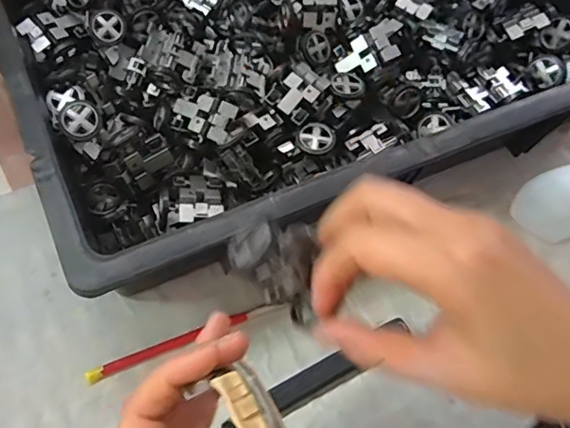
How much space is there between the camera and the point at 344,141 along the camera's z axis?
0.41 meters

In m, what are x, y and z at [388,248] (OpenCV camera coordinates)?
(0.037, 0.012, 0.204)

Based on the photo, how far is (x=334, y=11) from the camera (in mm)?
420

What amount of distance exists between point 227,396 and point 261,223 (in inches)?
2.69

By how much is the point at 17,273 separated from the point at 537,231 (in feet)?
1.26

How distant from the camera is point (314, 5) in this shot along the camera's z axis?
1.318 feet

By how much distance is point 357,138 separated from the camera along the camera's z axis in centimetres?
40.9

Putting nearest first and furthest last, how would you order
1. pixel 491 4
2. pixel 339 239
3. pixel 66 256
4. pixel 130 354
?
pixel 339 239
pixel 66 256
pixel 130 354
pixel 491 4

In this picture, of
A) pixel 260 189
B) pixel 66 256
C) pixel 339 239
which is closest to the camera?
pixel 339 239

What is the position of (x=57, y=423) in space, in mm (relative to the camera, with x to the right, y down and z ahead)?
(-141, 129, 320)

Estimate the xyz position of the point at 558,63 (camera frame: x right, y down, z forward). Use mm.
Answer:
(201, -114, 424)

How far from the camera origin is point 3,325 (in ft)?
1.11

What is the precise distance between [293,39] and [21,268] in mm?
268

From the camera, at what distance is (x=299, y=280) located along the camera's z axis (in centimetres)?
23.3

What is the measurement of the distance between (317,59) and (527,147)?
0.18 meters

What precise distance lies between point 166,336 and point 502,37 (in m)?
0.34

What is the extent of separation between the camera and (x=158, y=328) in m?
0.35

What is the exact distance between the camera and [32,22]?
0.36 metres

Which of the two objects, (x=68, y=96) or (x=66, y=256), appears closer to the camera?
(x=66, y=256)

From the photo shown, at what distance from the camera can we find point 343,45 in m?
0.41

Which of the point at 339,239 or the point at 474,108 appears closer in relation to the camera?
the point at 339,239

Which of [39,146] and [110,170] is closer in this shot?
[39,146]

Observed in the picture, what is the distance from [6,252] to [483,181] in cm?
36.7
